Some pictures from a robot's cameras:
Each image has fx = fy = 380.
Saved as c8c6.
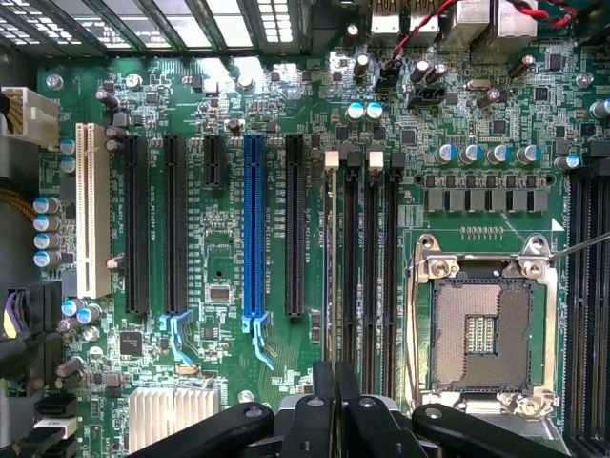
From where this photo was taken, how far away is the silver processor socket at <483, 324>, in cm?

19.1 centimetres

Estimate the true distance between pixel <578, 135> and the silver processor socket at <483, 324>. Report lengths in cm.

10.7 centimetres

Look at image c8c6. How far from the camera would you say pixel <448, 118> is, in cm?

19.1 centimetres

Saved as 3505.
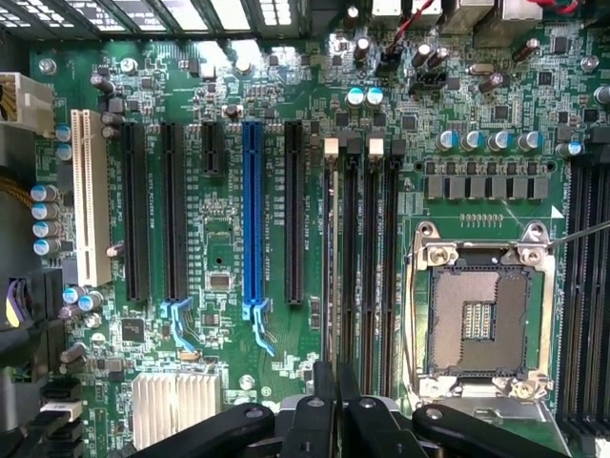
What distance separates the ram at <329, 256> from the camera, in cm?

19.4 centimetres

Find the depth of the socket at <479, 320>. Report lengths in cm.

19.4 centimetres

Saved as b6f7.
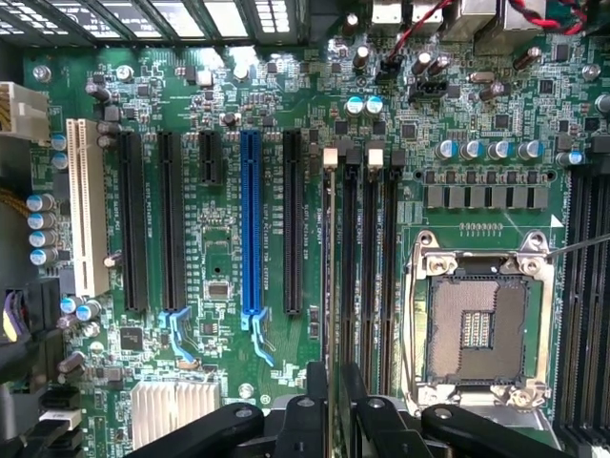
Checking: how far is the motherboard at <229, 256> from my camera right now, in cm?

19.5 centimetres

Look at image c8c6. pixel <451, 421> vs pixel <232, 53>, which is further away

pixel <232, 53>

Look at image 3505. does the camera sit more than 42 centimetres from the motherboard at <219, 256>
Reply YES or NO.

NO

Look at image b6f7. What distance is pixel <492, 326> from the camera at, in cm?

19.4 centimetres

